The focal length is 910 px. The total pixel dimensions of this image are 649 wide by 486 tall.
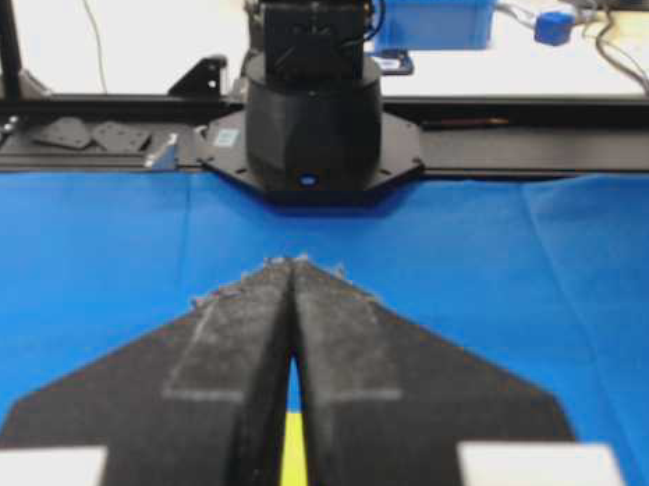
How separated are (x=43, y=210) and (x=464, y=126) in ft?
1.43

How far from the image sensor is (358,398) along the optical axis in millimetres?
87

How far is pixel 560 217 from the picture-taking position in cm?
80.8

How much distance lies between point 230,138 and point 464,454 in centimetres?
80.0

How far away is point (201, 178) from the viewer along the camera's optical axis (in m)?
0.86

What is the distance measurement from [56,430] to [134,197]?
2.499 feet

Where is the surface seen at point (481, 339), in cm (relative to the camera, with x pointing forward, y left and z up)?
(65.1, -11.2, -6.9)

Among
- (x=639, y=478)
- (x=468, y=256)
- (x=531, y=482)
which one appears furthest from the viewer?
(x=468, y=256)

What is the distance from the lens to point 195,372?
0.310 ft

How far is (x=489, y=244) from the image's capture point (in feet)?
2.52

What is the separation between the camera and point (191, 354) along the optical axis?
10.1 cm

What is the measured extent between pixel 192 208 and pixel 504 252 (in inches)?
10.84

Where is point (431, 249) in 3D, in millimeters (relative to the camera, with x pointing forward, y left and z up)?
(758, -89, -6)

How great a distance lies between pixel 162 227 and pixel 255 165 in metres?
0.10

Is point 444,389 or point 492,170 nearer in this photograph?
point 444,389

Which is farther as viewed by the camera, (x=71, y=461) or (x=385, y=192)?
(x=385, y=192)

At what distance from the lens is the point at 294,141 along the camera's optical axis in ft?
2.56

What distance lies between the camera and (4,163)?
2.837 feet

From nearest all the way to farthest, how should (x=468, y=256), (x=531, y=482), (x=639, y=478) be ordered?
1. (x=531, y=482)
2. (x=639, y=478)
3. (x=468, y=256)

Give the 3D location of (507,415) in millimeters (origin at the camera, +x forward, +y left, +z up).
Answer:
(83, -17, -16)

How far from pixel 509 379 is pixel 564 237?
0.71 m

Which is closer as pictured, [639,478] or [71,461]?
[71,461]

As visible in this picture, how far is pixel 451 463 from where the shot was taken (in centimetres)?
7.7
